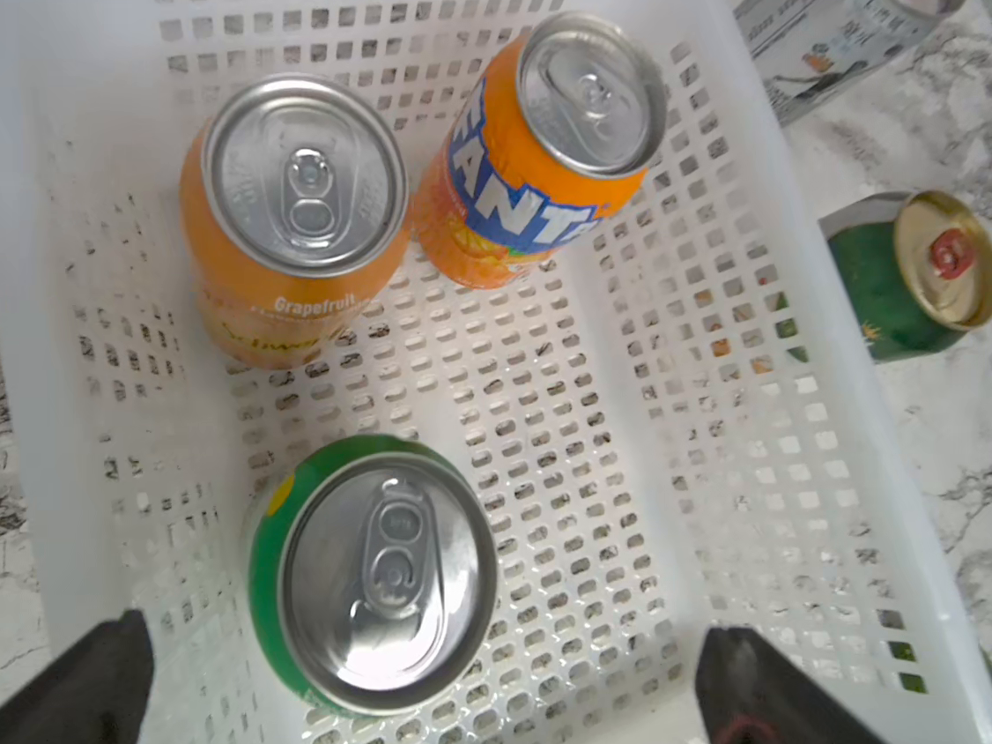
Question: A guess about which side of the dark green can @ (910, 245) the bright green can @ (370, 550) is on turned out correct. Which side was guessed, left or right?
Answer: left

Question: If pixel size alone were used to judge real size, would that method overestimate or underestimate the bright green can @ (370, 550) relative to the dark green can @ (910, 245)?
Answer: overestimate

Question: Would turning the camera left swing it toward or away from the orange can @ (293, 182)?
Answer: toward

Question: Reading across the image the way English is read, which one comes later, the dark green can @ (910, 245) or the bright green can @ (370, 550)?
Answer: the dark green can

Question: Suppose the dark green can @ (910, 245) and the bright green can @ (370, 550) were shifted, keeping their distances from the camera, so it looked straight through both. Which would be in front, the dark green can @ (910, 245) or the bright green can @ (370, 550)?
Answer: the bright green can

